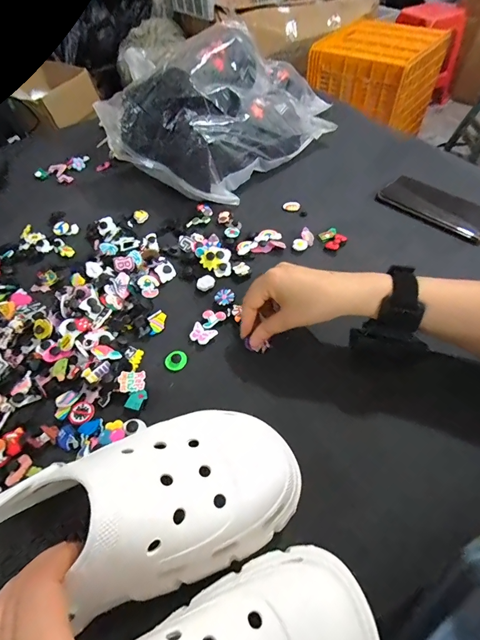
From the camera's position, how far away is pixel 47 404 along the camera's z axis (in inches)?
14.42

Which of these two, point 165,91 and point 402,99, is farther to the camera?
point 402,99

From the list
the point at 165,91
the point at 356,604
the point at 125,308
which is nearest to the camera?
the point at 356,604

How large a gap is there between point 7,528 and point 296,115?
69.3 centimetres

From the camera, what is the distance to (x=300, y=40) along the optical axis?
5.672ft

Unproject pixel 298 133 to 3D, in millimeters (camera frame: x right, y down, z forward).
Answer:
(100, -324, 589)

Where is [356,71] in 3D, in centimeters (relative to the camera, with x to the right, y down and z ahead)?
(45.7, -97.1, 132.9)

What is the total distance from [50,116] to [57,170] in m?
1.670

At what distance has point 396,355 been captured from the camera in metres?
0.361

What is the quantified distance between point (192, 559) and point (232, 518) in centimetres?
3.7

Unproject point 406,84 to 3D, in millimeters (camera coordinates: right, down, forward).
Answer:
(645, -910, 1315)

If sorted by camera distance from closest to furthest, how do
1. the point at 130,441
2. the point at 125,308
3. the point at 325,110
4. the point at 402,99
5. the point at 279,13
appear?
the point at 130,441 → the point at 125,308 → the point at 325,110 → the point at 402,99 → the point at 279,13

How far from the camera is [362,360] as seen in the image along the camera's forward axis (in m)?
0.373

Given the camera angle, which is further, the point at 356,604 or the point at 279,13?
the point at 279,13

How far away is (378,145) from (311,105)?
17.0cm

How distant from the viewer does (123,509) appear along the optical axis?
8.08 inches

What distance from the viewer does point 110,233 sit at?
1.727 feet

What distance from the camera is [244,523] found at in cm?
22.5

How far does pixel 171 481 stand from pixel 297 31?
217.6cm

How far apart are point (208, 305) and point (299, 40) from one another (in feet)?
6.424

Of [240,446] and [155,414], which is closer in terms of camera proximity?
[240,446]

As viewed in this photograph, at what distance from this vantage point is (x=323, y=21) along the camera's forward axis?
1762mm

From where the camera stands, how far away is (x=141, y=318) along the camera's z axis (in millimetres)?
406
